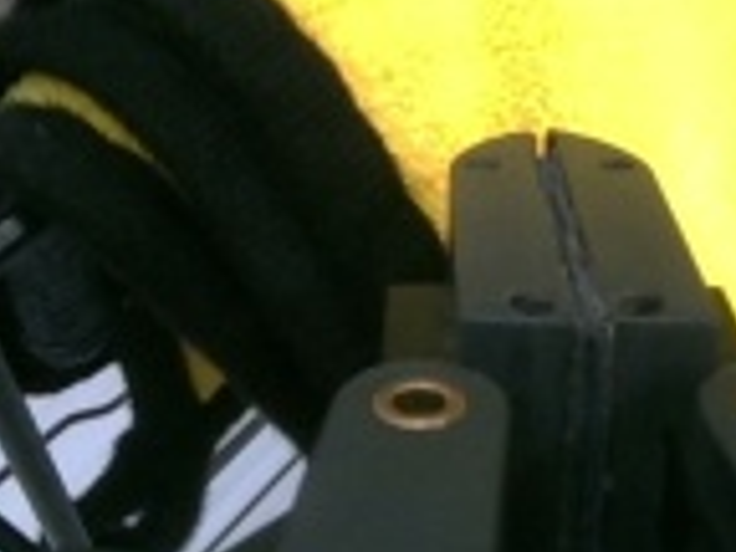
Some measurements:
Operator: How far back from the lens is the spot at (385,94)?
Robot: about 10.1 cm
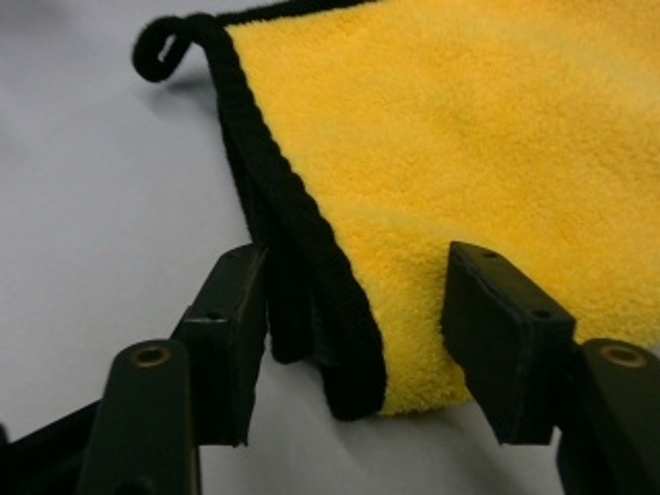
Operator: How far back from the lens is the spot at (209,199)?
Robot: about 15.4 cm
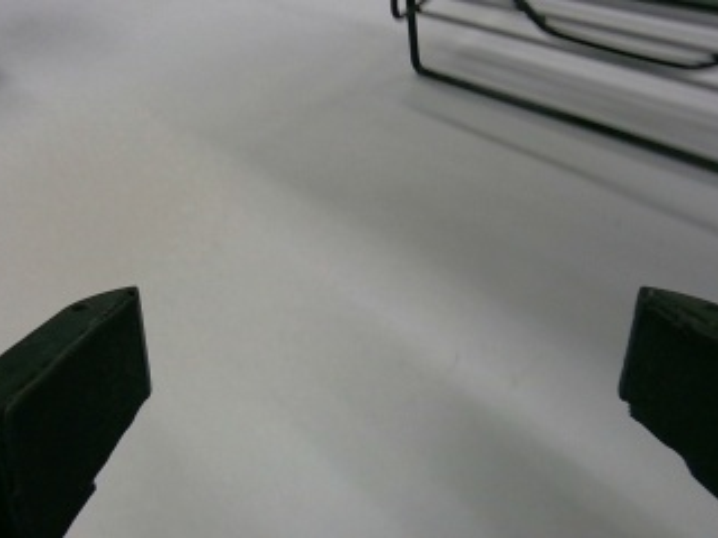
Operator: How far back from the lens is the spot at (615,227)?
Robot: about 18.1 cm
